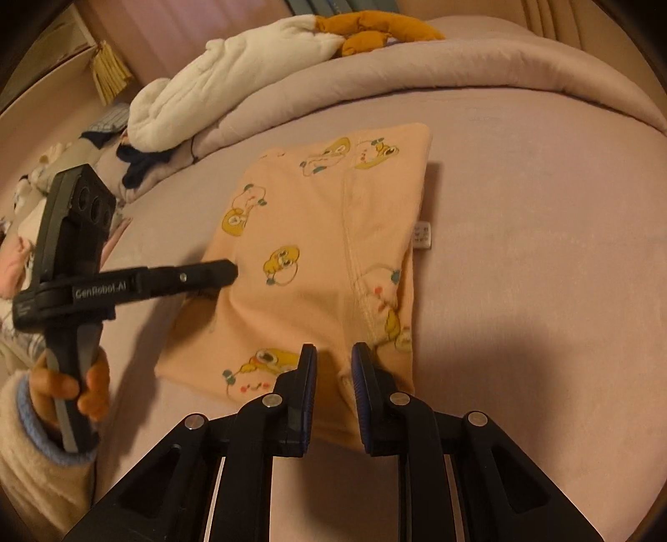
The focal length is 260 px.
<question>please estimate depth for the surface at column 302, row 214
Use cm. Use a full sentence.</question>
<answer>Relative to the camera, the surface at column 302, row 214 sits at a depth of 17.1 centimetres.</answer>
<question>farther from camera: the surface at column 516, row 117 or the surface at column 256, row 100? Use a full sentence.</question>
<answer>Ranking the surface at column 516, row 117 and the surface at column 256, row 100 by depth, the farther comes out as the surface at column 256, row 100.</answer>
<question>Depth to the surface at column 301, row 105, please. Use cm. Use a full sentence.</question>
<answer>The surface at column 301, row 105 sits 36.2 centimetres from the camera.</answer>
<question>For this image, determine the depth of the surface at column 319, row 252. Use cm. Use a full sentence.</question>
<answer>The distance from the camera to the surface at column 319, row 252 is 14.9 centimetres.</answer>
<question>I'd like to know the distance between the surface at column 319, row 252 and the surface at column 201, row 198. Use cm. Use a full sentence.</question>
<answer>The distance from the surface at column 319, row 252 to the surface at column 201, row 198 is 30.6 centimetres.</answer>
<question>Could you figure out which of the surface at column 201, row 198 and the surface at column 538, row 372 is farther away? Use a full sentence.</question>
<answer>Between the surface at column 201, row 198 and the surface at column 538, row 372, the object deeper in the scene is the surface at column 201, row 198.</answer>
